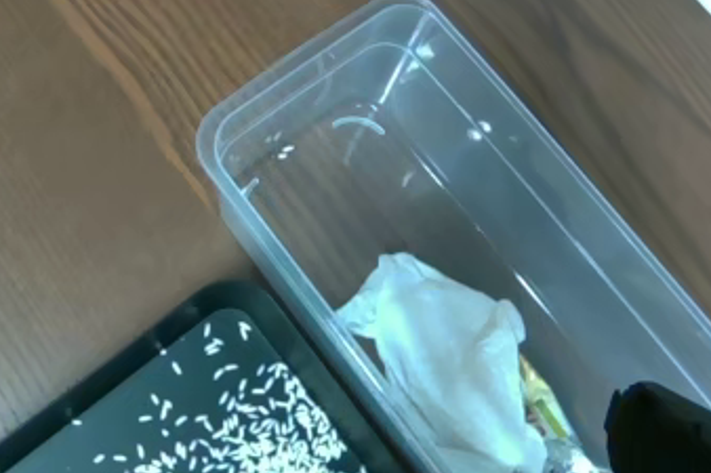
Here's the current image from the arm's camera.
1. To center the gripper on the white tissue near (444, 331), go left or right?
right
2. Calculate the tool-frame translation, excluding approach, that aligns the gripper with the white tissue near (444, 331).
right 8.3 cm, down 15.6 cm
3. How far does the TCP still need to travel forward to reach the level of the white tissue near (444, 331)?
about 21.7 cm
